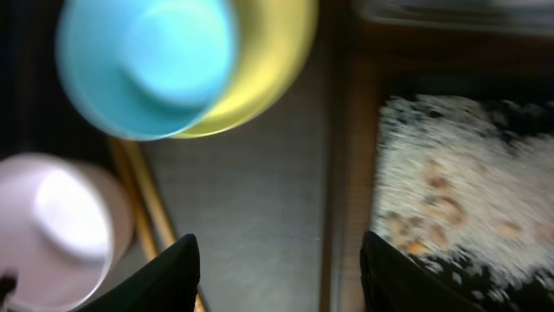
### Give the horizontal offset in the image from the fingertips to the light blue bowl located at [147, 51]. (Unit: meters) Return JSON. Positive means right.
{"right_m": -0.106}

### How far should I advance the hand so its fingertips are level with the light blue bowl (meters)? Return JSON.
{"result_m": 0.172}

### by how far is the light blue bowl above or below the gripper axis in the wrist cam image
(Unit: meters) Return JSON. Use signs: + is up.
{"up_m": 0.053}

